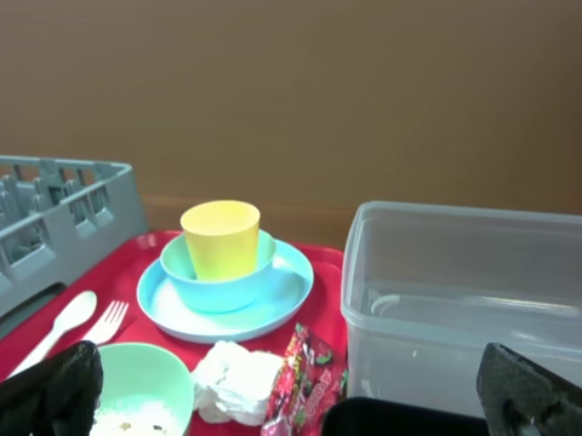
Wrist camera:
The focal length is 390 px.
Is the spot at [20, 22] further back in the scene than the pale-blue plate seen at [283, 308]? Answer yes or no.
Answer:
Yes.
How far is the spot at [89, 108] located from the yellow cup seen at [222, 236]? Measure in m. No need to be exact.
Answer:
Around 0.46 meters.
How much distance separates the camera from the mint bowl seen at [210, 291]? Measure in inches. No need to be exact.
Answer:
Around 14 inches.
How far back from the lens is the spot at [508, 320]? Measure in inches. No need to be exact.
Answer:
Around 15 inches.
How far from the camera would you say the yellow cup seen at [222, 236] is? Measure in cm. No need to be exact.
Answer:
Around 35 centimeters.
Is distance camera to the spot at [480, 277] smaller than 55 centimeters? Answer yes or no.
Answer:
Yes.
